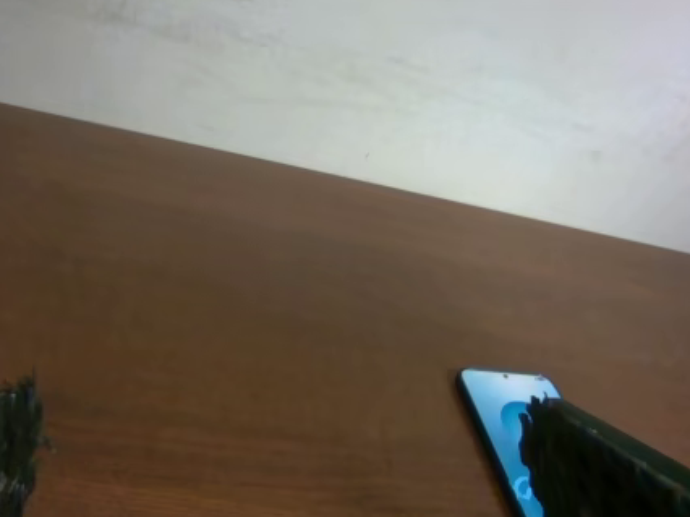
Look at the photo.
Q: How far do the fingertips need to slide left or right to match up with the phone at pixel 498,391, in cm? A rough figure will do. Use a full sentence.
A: To be in line with the phone at pixel 498,391, the fingertips should slide 14 centimeters to the right.
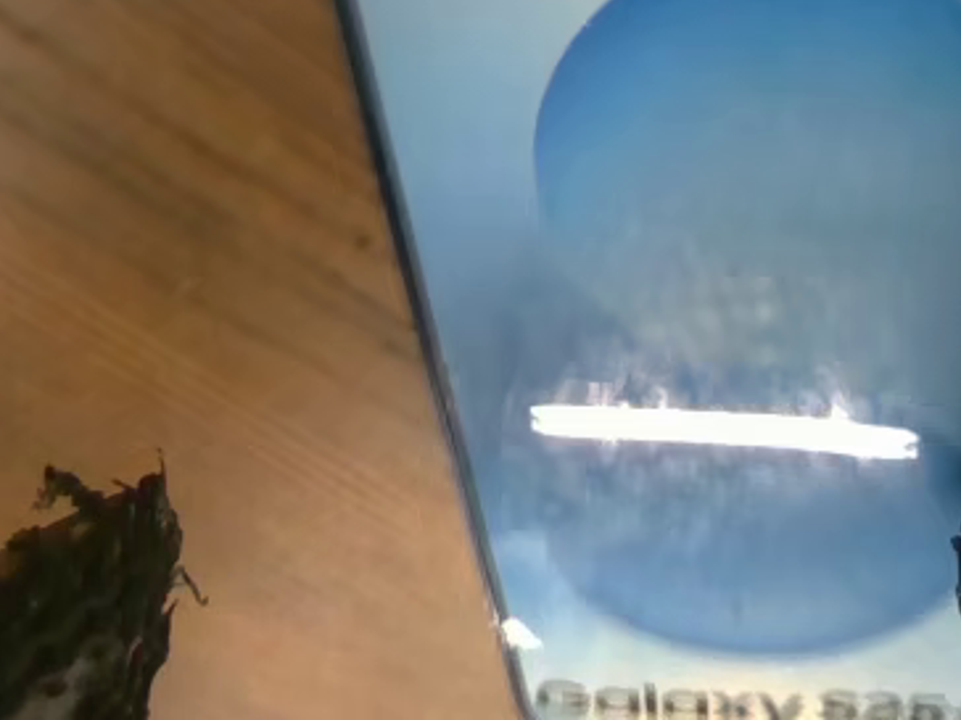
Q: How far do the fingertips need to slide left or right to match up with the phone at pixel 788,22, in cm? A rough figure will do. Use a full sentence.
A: To be in line with the phone at pixel 788,22, the fingertips should slide 2 centimeters to the right.
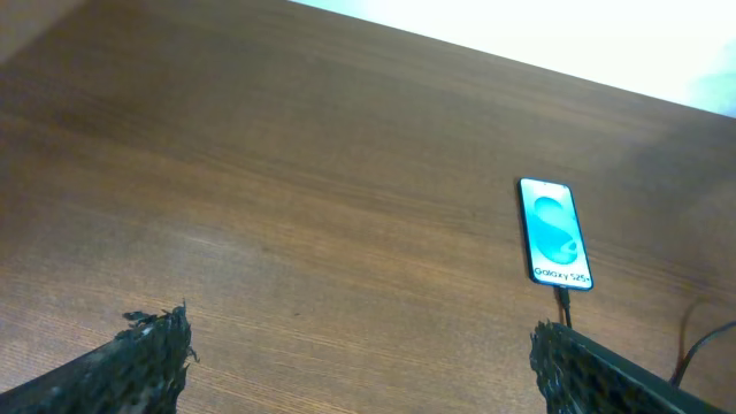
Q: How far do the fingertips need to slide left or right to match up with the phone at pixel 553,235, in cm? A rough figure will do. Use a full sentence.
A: To be in line with the phone at pixel 553,235, the fingertips should slide 24 centimeters to the right.
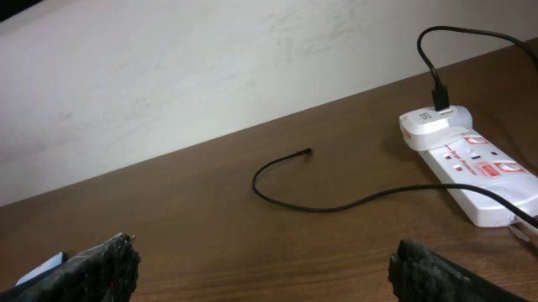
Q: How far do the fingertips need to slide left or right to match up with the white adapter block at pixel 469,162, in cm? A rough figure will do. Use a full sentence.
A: To be in line with the white adapter block at pixel 469,162, the fingertips should slide 21 centimeters to the right.
